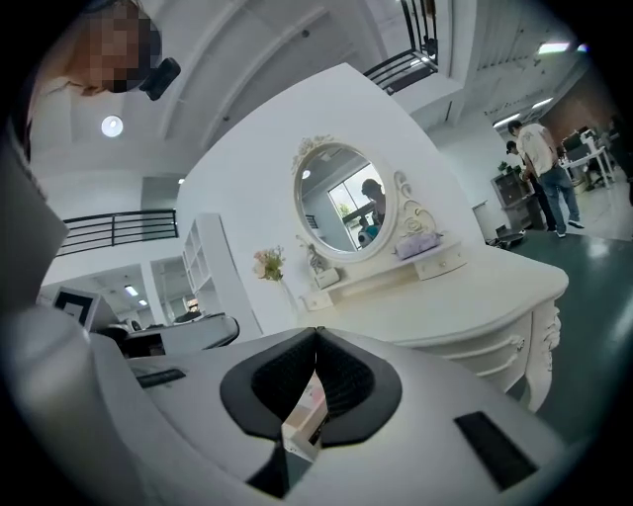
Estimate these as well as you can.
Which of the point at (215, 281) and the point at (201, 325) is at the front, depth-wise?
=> The point at (201, 325).
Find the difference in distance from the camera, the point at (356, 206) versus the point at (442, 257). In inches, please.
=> Approximately 10.6 in.
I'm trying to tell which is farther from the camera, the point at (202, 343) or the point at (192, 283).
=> The point at (192, 283).
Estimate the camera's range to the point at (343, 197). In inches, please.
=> Approximately 26.9 in.
